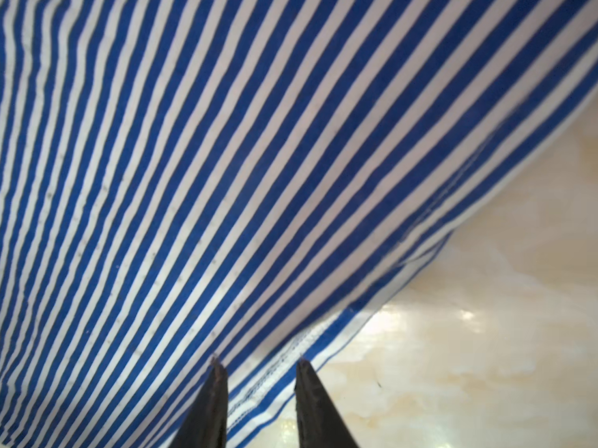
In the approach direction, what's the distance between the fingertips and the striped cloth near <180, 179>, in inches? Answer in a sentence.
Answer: Along where the gripper points, the separation between its tips and the striped cloth near <180, 179> is 2.1 in.
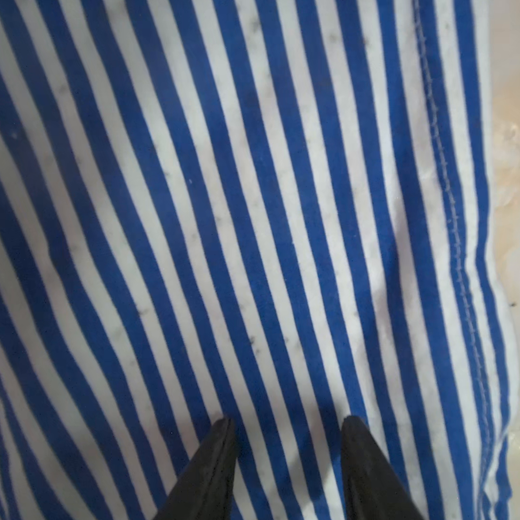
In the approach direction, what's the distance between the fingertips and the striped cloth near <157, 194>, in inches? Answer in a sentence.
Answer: Along where the gripper points, the separation between its tips and the striped cloth near <157, 194> is 0.8 in.
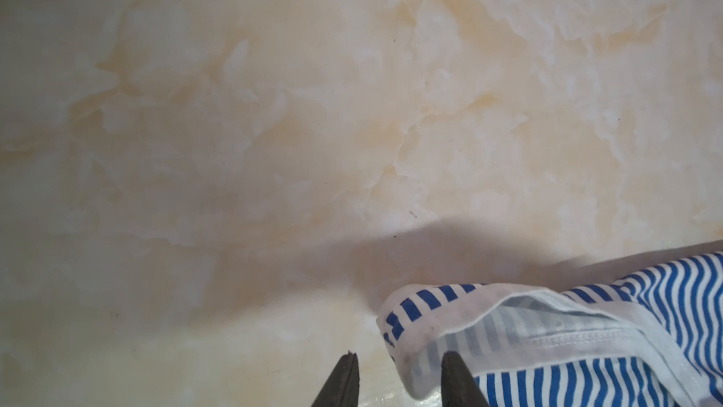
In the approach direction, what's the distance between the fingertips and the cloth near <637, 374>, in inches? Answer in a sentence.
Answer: Along where the gripper points, the separation between its tips and the cloth near <637, 374> is 1.7 in.
